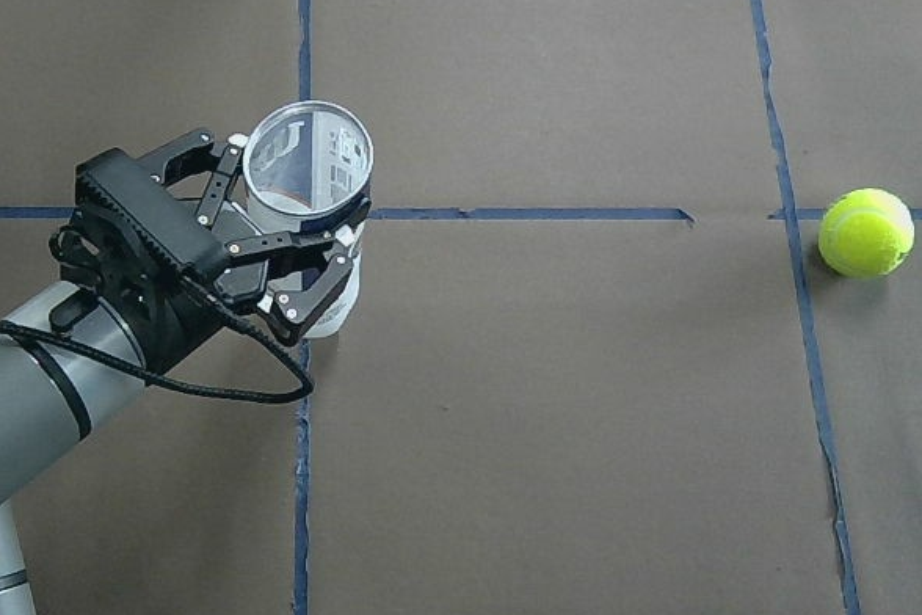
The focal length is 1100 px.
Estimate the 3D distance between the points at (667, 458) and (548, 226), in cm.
20.9
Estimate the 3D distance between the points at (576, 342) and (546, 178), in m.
0.146
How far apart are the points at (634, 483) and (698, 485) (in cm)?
4.9
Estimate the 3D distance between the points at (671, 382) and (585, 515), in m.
0.129
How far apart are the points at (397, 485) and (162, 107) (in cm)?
37.9
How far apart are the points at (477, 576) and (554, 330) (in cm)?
20.3
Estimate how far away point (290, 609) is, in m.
0.785
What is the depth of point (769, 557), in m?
0.798
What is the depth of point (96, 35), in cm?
95.5
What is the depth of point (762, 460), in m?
0.826
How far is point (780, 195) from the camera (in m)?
0.902
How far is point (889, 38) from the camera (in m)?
0.965
